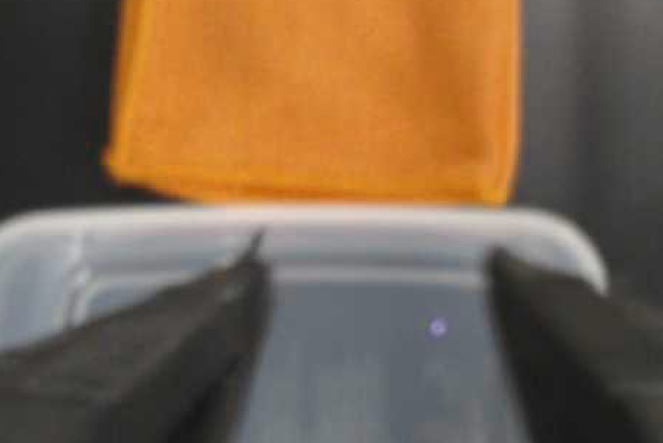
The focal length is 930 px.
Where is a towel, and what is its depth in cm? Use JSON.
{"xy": [320, 40], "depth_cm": 36.3}
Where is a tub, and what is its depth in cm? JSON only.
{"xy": [284, 236], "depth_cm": 32.1}
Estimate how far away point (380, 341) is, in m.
0.354
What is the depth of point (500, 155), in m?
0.358
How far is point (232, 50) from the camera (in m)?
0.362
